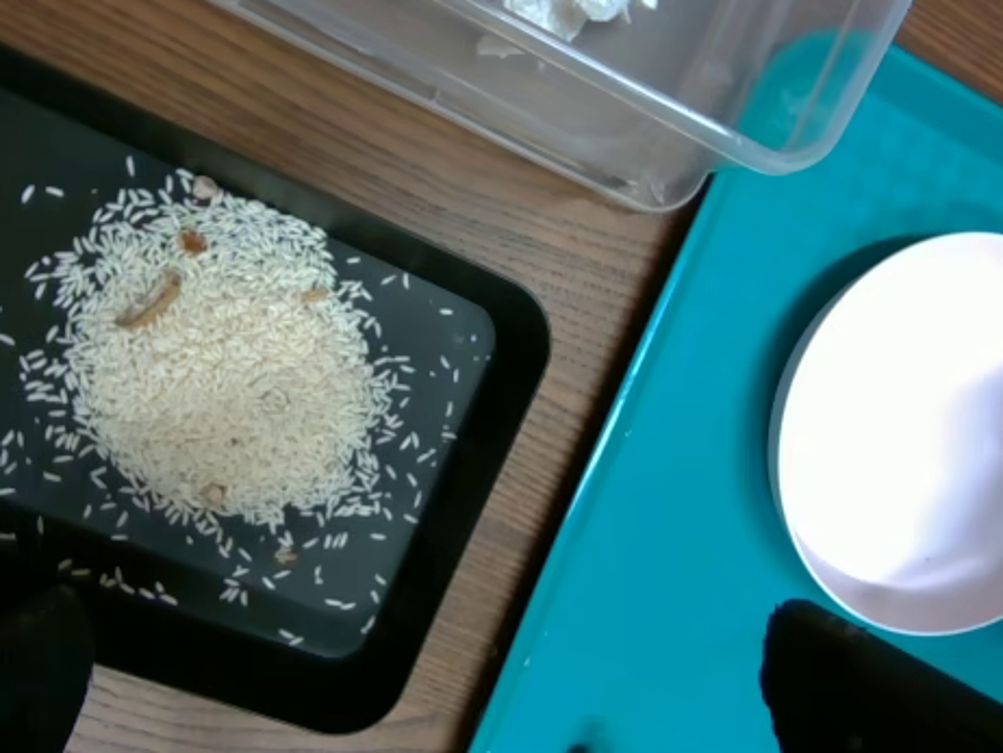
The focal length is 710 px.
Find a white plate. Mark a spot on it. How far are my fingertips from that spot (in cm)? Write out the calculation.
Where the fingertips would meet: pixel (423, 626), depth: about 9.5 cm
White plate: pixel (945, 419), depth: about 33.4 cm
Ahead = object depth - fingertip depth = 33.4 - 9.5 = 23.9 cm
Right of the fingertips: about 24.7 cm
Down from the fingertips: about -1.3 cm
Straight-line distance = sqrt(ahead^2 + right^2 + down^2) = sqrt(23.9^2 + 24.7^2 + (-1.3)^2) = 34.4 cm
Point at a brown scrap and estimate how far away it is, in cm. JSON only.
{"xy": [135, 320], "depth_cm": 26.9}
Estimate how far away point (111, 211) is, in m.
0.268
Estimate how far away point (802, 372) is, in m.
0.320
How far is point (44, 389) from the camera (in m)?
0.271
